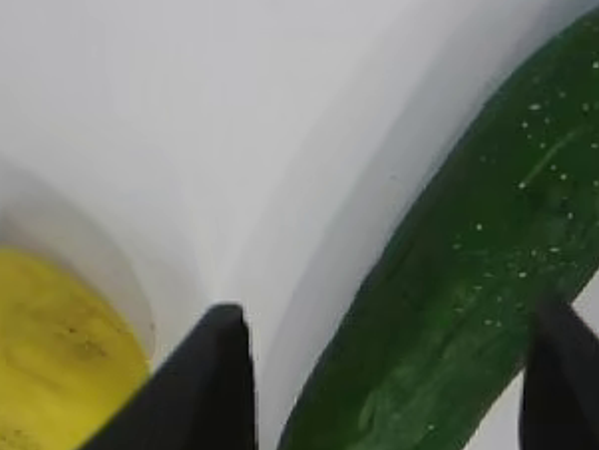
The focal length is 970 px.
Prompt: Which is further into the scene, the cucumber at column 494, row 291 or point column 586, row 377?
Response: The cucumber at column 494, row 291

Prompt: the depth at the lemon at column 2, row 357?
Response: 0.234 m

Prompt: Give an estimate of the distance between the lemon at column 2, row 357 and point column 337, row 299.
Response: 0.084 m

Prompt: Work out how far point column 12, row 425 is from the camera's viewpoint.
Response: 0.240 m

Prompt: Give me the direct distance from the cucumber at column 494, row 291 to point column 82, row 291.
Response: 0.104 m

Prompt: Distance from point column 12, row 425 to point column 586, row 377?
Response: 0.175 m

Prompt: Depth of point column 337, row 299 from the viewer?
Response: 0.264 m

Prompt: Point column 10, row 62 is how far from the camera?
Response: 0.265 m

